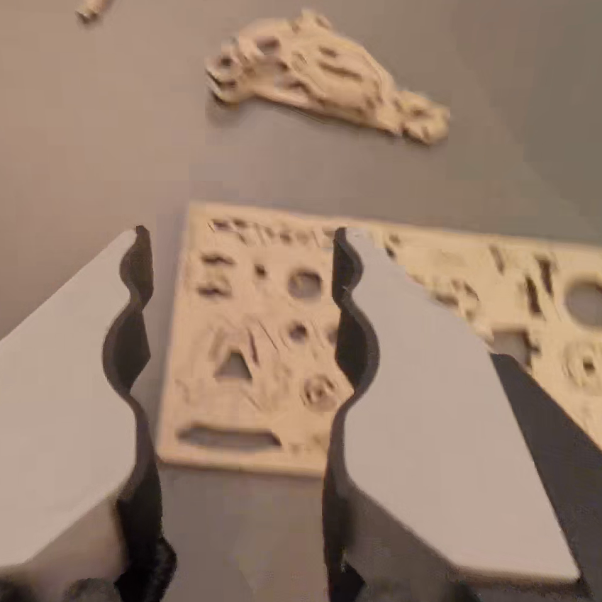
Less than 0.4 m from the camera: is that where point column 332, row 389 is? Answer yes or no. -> Yes.
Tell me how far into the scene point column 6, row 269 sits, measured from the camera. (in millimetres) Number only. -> 186
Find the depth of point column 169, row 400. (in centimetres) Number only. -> 18.3
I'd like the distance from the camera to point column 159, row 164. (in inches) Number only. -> 8.3
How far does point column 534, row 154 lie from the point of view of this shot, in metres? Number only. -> 0.244
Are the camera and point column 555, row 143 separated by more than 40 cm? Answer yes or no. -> No.
